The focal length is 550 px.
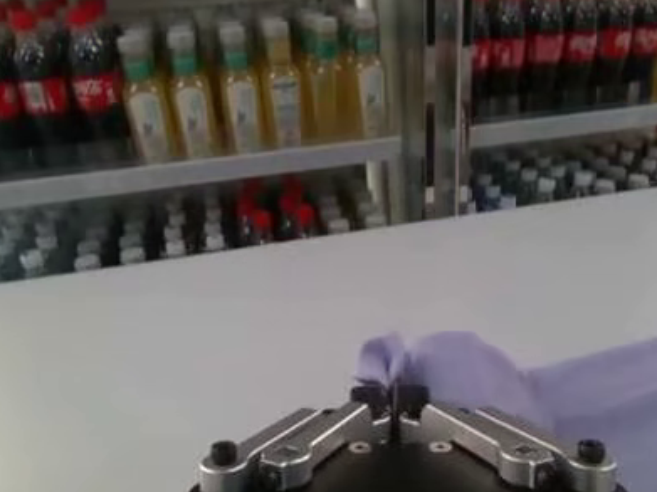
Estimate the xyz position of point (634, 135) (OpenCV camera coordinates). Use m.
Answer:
(0.755, -0.273, 1.317)

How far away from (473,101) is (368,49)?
21.6cm

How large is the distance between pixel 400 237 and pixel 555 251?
11.5 centimetres

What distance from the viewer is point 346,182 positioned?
1192 millimetres

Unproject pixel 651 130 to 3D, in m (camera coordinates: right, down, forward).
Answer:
(0.795, -0.285, 1.312)

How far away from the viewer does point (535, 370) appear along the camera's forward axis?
281mm

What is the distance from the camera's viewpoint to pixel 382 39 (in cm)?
91.9

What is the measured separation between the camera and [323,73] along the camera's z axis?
91.4cm

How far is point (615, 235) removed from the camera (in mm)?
410

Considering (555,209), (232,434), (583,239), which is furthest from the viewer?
(555,209)

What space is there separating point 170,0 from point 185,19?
197 millimetres

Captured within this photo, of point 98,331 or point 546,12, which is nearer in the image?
point 98,331

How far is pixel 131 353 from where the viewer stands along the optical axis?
31.6 centimetres

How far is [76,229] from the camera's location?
1075mm

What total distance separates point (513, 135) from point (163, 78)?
60.6cm

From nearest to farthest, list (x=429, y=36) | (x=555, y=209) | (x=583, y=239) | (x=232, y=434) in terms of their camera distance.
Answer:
1. (x=232, y=434)
2. (x=583, y=239)
3. (x=555, y=209)
4. (x=429, y=36)

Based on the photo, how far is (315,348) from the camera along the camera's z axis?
0.310 metres

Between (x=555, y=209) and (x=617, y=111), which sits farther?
(x=617, y=111)

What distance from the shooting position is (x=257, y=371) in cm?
29.5

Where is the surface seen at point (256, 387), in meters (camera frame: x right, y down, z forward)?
(-0.037, 0.072, 0.284)

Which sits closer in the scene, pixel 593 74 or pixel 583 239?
pixel 583 239

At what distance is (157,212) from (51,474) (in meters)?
0.947

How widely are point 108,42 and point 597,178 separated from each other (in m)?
1.000
